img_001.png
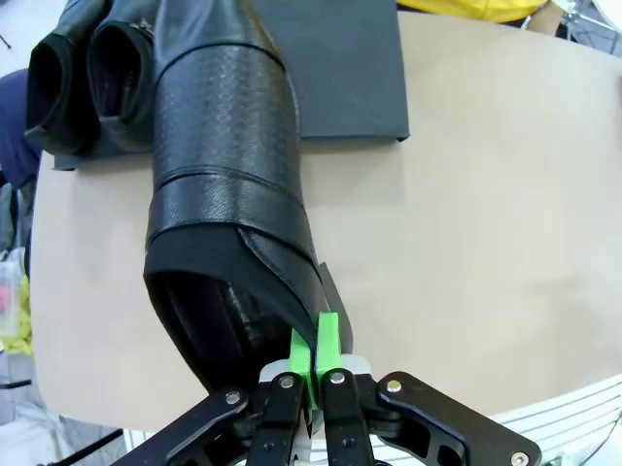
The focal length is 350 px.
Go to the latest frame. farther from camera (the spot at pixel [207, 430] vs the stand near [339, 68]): The stand near [339, 68]
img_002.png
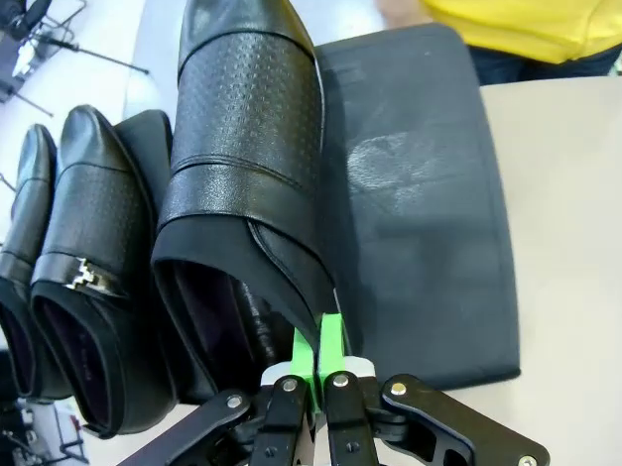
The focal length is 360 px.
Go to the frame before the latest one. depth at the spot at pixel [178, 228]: 12.2 centimetres
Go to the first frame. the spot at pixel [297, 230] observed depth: 13.7 centimetres
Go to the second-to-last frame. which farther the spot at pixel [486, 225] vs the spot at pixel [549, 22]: The spot at pixel [549, 22]
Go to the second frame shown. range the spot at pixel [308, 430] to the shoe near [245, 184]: 8.7 centimetres
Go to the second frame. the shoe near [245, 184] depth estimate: 13.1 centimetres
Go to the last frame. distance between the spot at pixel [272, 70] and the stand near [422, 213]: 12.8 centimetres
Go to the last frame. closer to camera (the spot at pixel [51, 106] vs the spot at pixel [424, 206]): The spot at pixel [424, 206]
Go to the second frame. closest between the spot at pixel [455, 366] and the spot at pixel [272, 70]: The spot at pixel [272, 70]
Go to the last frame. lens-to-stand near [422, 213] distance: 22.3 centimetres
